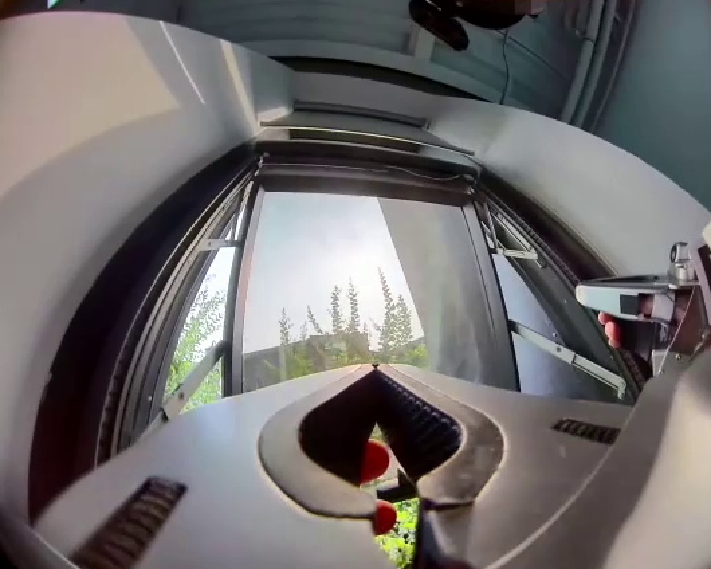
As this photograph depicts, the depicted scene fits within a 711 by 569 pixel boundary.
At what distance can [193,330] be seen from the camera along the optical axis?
0.972 ft

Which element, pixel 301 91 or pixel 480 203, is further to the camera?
pixel 301 91

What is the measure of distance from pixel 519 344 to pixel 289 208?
0.702 m

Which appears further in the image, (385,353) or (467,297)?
(467,297)

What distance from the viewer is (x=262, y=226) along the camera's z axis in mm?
481

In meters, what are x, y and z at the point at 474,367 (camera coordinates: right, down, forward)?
(0.299, 0.220, 0.456)

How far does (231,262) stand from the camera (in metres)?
0.411

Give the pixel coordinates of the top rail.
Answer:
(357,142)

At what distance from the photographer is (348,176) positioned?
19.71 inches

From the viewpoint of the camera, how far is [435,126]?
84.1cm

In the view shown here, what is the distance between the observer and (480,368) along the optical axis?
1.499 feet

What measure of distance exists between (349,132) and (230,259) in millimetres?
483

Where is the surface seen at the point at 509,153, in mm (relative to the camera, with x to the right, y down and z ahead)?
(461, -394, 438)

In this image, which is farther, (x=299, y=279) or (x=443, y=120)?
(x=443, y=120)

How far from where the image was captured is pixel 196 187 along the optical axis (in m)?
0.262

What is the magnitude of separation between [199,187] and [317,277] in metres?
0.291

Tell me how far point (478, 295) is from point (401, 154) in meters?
0.461

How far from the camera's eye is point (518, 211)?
403mm
